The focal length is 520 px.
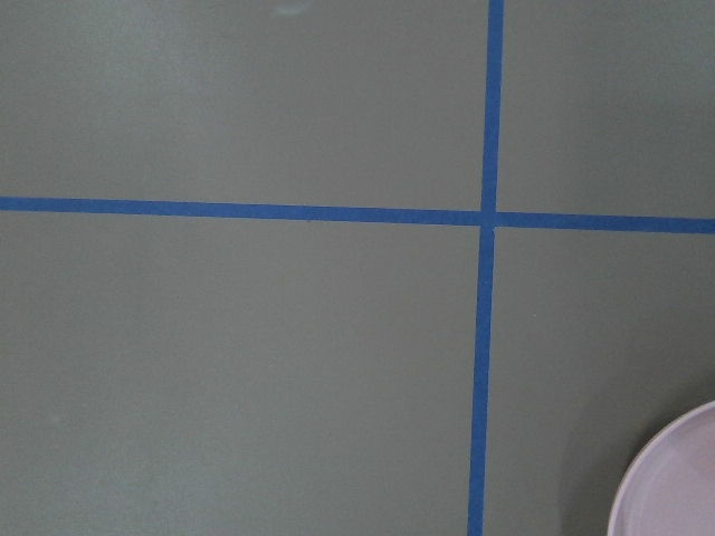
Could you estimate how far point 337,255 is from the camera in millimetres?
360

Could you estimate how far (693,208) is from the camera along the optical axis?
341 mm

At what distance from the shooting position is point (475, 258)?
353mm

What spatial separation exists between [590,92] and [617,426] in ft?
0.733

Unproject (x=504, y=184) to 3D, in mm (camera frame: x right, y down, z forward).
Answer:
(99, -58, 351)

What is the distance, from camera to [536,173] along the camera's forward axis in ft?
1.144

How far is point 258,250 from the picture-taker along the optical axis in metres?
0.365

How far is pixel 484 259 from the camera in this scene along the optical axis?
352 millimetres

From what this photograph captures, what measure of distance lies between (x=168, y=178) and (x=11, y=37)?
6.30 inches

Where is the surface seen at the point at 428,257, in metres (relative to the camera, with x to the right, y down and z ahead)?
(0.049, -0.009, 0.355)

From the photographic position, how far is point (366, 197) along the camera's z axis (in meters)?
0.358

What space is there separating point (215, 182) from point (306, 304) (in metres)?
0.108

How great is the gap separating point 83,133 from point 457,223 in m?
0.276

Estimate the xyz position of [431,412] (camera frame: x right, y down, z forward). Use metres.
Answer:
(0.051, 0.098, 0.356)

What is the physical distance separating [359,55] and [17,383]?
0.343 m

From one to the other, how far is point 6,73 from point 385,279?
12.52 inches

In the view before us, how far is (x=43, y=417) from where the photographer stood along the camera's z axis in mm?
379

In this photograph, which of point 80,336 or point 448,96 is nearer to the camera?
point 448,96

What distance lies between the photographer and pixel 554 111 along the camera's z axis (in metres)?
0.347

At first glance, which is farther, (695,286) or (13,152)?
(13,152)
